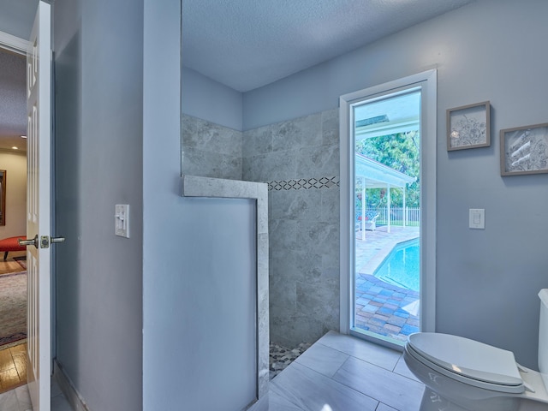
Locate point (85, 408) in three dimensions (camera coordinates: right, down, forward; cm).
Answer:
(-94, 101, 130)

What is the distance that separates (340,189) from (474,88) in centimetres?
110

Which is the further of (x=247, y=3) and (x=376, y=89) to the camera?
(x=376, y=89)

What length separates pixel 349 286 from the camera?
2193 mm

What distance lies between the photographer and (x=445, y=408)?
1.16 meters

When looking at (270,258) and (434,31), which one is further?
(270,258)

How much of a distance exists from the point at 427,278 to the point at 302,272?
105 cm

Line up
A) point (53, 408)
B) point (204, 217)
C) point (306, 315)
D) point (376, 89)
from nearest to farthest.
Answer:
point (204, 217), point (53, 408), point (376, 89), point (306, 315)

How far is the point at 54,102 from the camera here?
169 cm

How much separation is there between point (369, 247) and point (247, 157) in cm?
159

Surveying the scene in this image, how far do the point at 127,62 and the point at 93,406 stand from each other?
1.55 metres

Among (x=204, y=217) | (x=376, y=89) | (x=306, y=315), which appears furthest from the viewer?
(x=306, y=315)

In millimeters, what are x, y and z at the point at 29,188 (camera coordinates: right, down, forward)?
(-1327, -91, 1416)

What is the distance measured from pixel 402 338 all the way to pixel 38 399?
2260 mm

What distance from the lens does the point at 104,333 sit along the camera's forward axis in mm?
1161

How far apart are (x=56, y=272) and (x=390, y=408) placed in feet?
7.23

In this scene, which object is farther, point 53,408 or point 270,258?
point 270,258

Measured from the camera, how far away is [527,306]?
1.49 m

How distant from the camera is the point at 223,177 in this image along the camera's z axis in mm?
2740

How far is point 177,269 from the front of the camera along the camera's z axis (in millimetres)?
1027

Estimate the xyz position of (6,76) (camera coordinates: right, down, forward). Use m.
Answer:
(-2.68, -1.29, 2.62)

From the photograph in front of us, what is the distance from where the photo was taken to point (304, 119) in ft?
8.10

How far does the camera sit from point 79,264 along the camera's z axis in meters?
1.41
